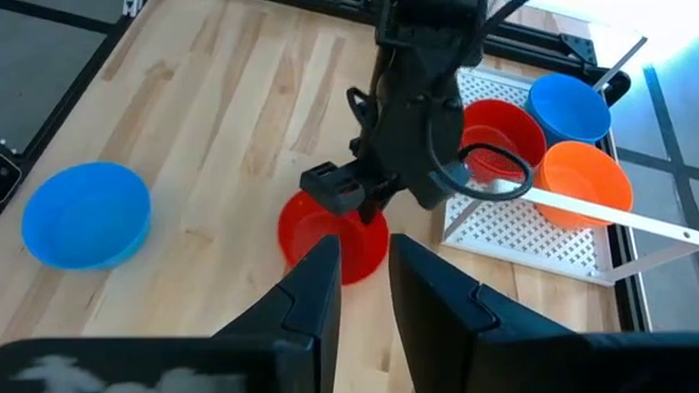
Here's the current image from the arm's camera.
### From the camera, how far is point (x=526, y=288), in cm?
48.8cm.

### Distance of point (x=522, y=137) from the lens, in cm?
55.4cm.

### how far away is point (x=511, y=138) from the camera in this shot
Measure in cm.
56.6cm.

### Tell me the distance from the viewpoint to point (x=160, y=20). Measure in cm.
58.9cm.

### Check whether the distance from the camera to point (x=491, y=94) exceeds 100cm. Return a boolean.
False

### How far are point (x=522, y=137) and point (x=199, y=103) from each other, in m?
0.444m.

